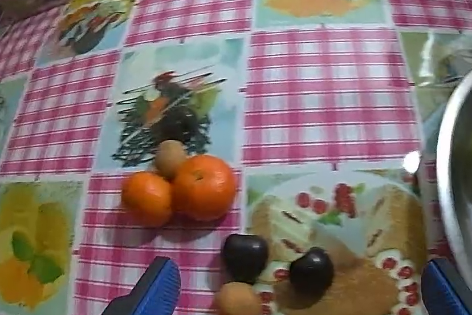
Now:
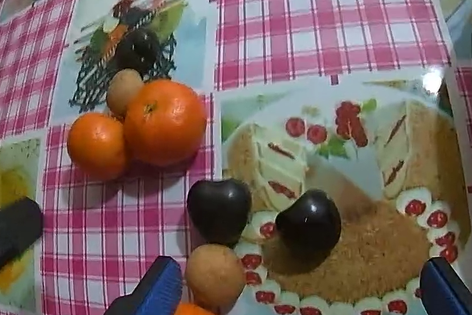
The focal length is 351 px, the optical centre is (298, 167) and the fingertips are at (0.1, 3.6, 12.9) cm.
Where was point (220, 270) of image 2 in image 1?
[243, 301]
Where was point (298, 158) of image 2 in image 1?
[304, 224]
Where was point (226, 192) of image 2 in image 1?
[252, 244]
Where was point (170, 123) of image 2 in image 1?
[213, 190]
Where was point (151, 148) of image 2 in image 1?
[197, 207]
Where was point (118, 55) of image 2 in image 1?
[162, 125]
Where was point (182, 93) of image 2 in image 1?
[221, 167]
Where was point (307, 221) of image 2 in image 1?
[310, 268]
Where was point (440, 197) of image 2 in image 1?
[408, 256]
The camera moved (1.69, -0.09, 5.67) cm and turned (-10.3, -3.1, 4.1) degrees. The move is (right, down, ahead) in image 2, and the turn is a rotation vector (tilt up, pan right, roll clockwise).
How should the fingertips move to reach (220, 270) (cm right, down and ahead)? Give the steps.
Match in image 1: (243, 301)
Lens distortion: small
With the camera's turn undone = (243, 301) rotated by (10.3, 3.1, -4.1) degrees = (272, 235)
Parallax in x = 272 - 220 = 52 px
Pixels from centre = 272 - 298 = -26 px
Depth = (focal length * move right - pixels from centre * move ahead) / parallax = (351 * 1.69 - (-26) * 5.67) / 52 = (593.19 - (-147.42)) / 52 = 740.61 / 52 = 14.2 cm
Right of the camera ~ -3.3 cm
Down from the camera ~ 4.3 cm
From the fingertips = (right, down, depth) - fingertips = (-3.3, 4.3, 14.2) - (0.1, 3.6, 12.9) = (-3.4, 0.7, 1.3) cm
Is that point where the fingertips would close? maybe
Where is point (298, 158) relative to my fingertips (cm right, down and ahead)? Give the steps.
Match in image 1: (304, 224)
Lens distortion: small
With the camera's turn undone = (304, 224) rotated by (10.3, 3.1, -4.1) degrees = (325, 159)
Parallax in x = 325 - 298 = 27 px
Pixels from centre = 325 - 298 = 27 px
Depth = (focal length * move right - pixels from centre * move ahead) / parallax = (351 * 1.69 - 27 * 5.67) / 27 = (593.19 - 153.09) / 27 = 440.1 / 27 = 16.3 cm
Right of the camera = (x - centre x) * depth / focal length = (298 - 298) * 16.3 / 351 = 0.0 cm
Down from the camera = (y - centre y) * depth / focal length = (158 - 167) * 16.3 / 351 = -0.4 cm
From the fingertips = (right, down, depth) - fingertips = (0.0, -0.4, 16.3) - (0.1, 3.6, 12.9) = (-0.1, -4.0, 3.4) cm
Is that point where the fingertips would close? no
